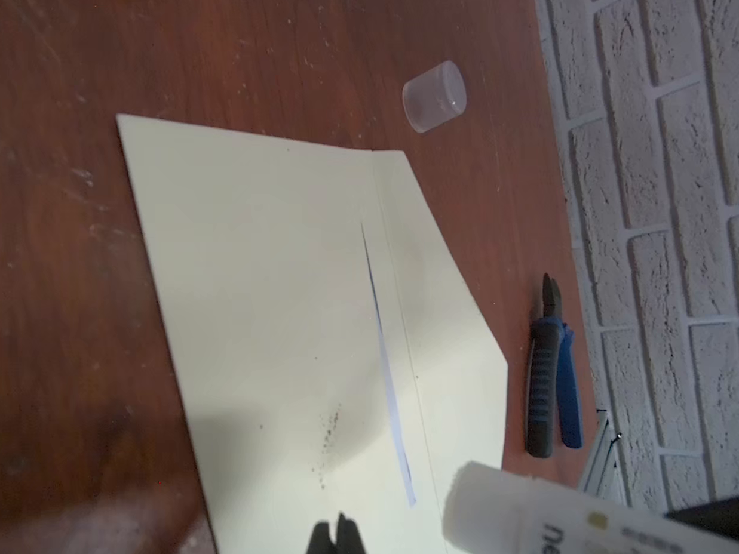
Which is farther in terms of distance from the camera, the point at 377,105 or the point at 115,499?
the point at 377,105

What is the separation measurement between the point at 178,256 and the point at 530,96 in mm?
452

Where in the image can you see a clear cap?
(435,95)

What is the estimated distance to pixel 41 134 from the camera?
85 mm

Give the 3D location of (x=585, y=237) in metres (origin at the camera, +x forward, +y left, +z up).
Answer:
(0.582, -0.290, 0.047)

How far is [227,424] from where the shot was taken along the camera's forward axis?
4.24 inches

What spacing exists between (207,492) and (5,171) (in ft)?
0.27

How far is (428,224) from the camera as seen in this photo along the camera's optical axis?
224 mm

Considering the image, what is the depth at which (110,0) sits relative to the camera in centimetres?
10.3

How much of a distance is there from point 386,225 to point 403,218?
0.02 meters

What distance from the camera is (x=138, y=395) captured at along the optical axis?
0.09m

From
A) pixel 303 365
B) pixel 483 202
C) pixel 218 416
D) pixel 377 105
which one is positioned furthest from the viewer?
pixel 483 202

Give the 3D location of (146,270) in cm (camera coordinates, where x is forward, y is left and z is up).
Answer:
(9.8, 5.7, 0.1)

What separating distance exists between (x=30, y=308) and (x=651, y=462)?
0.70 metres

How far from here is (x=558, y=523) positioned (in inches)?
3.79

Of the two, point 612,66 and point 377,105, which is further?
point 612,66

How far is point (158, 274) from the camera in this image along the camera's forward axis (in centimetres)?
10.0

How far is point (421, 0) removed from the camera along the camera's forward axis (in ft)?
0.87
